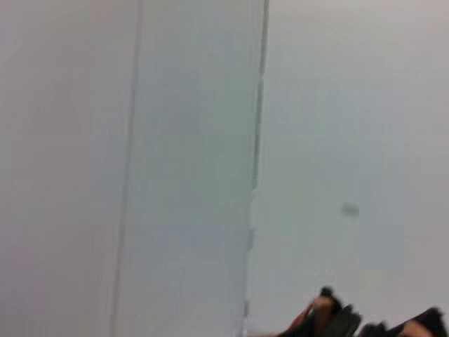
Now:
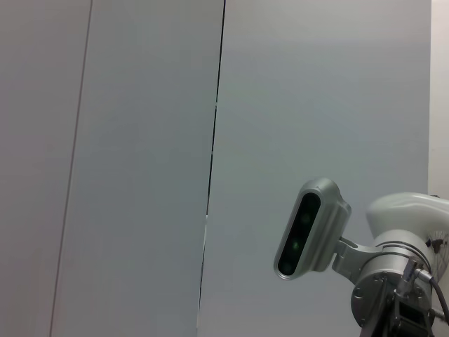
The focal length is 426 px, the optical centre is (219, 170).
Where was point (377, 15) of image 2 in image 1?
out of view
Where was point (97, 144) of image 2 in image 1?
[157, 104]
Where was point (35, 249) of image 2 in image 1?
[110, 195]
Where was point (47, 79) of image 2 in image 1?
[111, 44]
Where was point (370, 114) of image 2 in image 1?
[424, 66]
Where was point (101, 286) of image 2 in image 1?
[166, 232]
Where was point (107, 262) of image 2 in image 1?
[171, 211]
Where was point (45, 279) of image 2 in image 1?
[119, 222]
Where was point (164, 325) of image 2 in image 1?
[224, 272]
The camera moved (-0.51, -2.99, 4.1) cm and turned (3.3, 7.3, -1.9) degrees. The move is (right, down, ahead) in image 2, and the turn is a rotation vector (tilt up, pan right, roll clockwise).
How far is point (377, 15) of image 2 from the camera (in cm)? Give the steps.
In image 1: out of view, so can't triangulate
Depth ≈ 81.0 cm
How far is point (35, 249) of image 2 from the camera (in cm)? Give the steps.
In image 1: (110, 195)
Lens distortion: small
Corrected for the turn = (110, 195) rotated by (-3.3, -7.3, 1.9) degrees = (48, 217)
Parallax in y = 217 − 249 = -32 px
Pixels from centre = 217 − 170 = 47 px
Depth = (focal length × move down − pixels from centre × move ahead) ÷ parallax = (426 × (-2.99) − 47 × 4.1) ÷ (-32) = (-1273.74 − 192.7) ÷ (-32) = -1466.44 ÷ (-32) = 45.8 cm
